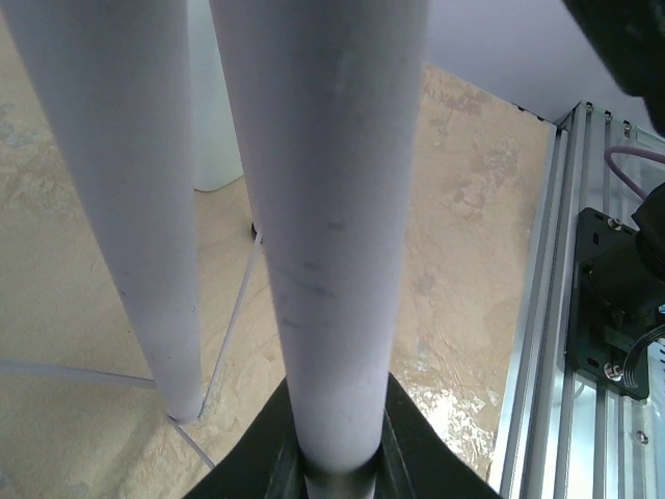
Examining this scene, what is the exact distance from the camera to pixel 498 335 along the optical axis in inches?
13.37

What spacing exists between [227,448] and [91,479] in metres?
0.073

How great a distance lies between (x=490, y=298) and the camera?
0.357 m

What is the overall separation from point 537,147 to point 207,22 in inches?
16.34

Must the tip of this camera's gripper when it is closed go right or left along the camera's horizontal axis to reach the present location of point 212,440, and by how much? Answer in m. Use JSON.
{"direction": "left", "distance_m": 0.076}

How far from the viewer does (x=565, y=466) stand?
29.5 cm

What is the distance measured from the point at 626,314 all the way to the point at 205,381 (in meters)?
0.363

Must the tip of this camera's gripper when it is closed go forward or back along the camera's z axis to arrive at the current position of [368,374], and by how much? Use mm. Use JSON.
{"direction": "back", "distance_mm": 39}

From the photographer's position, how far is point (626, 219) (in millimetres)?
463

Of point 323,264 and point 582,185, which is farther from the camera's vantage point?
point 582,185

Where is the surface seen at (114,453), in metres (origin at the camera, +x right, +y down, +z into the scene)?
(-0.127, 0.117, 0.232)

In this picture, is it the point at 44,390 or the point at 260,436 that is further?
the point at 44,390

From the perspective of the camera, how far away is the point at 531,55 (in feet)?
1.792

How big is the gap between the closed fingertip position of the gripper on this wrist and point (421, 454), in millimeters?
40

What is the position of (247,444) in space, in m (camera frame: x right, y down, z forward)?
(-0.013, 0.029, 0.061)

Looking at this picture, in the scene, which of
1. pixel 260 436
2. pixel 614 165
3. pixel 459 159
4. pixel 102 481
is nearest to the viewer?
pixel 260 436

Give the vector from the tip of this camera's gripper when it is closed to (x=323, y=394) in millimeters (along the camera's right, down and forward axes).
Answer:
(-3, -14, -38)

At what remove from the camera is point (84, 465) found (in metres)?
0.226

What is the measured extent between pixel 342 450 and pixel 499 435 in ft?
0.914

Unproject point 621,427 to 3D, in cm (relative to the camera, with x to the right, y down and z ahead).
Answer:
(22.9, 14.1, 32.0)

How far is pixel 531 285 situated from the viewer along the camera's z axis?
14.88 inches

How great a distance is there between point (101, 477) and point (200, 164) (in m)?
0.223

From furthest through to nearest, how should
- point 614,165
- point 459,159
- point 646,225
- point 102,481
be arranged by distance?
point 614,165, point 459,159, point 646,225, point 102,481

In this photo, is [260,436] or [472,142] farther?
[472,142]

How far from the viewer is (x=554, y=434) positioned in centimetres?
30.6

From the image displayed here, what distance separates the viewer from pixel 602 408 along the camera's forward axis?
1.072 ft

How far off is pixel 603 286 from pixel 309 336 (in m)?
0.403
